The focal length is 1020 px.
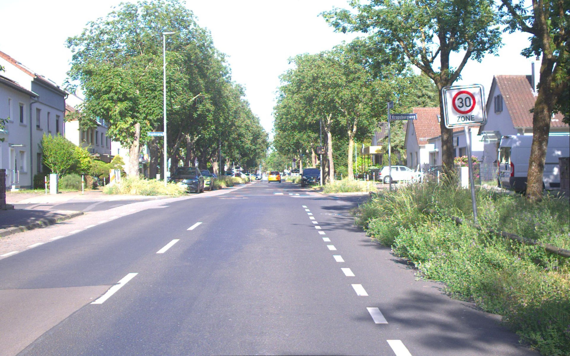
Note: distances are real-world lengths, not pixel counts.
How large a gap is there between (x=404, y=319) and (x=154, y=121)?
4673 centimetres

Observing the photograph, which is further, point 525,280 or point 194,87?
point 194,87

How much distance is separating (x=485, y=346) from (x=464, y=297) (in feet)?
9.33

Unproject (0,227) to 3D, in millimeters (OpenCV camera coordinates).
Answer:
(-7031, 1303, 25318)

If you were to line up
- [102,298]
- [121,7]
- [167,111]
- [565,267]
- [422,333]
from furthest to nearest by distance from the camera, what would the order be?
[121,7], [167,111], [102,298], [565,267], [422,333]

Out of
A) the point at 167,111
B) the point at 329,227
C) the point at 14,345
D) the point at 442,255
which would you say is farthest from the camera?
the point at 167,111

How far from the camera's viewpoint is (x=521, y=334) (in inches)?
369

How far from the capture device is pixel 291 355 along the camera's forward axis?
8127mm

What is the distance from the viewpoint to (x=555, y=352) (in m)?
8.27

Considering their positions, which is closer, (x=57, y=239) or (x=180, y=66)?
(x=57, y=239)

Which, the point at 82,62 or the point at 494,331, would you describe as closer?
the point at 494,331

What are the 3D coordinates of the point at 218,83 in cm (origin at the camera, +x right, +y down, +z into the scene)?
(-450, -628, 7083)

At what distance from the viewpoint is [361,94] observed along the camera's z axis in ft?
168

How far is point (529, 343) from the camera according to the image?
8785 millimetres

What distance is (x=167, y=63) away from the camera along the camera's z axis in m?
57.1

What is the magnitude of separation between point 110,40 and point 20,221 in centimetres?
3624

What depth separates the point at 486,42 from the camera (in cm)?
2871

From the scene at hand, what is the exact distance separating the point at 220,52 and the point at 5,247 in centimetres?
4719

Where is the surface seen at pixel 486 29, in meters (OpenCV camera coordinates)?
(5.69, -4.03, 28.43)

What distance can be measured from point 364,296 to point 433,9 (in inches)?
678

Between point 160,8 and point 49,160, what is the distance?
13.1 metres

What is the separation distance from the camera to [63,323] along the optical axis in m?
9.77

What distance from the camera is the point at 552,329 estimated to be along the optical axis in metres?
8.47
